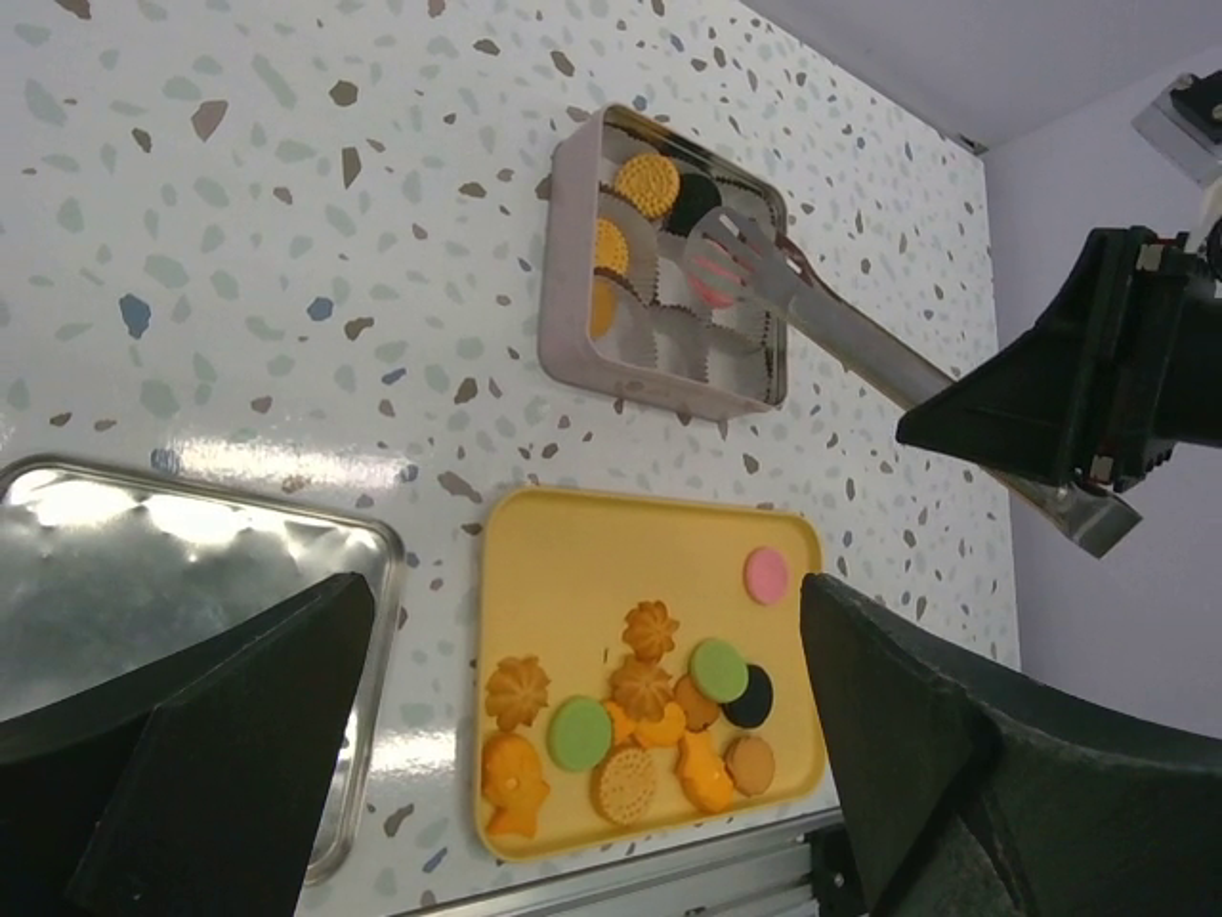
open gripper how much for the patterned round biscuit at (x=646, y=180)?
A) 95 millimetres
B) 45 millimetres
B)
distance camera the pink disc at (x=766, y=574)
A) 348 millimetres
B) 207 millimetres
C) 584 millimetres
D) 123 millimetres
C)
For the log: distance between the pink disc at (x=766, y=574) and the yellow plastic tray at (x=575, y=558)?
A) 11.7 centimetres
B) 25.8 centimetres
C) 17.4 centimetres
C)
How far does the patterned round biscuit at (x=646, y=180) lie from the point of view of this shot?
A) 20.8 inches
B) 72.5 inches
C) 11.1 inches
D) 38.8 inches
A)
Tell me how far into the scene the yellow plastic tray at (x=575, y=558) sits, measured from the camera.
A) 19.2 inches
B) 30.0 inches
A)
